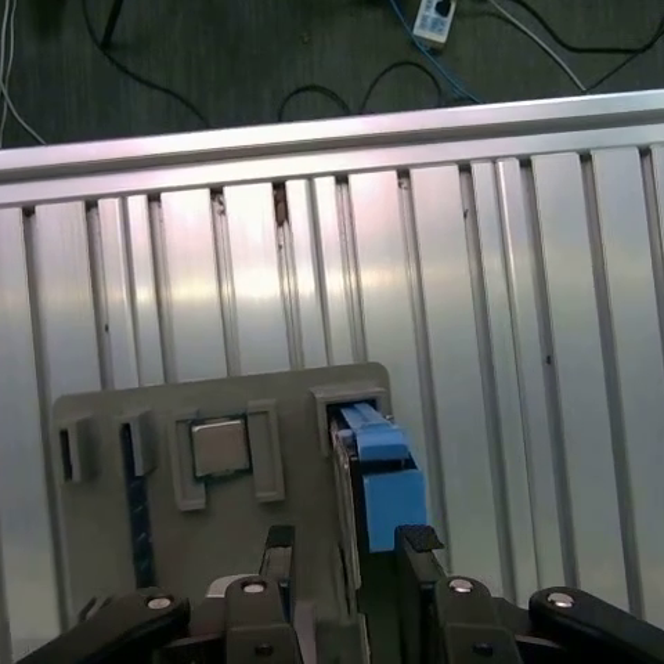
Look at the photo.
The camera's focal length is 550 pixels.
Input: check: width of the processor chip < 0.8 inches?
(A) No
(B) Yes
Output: (A) No
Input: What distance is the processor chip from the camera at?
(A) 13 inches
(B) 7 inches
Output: (A) 13 inches
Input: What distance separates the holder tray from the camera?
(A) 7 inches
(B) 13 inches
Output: (B) 13 inches
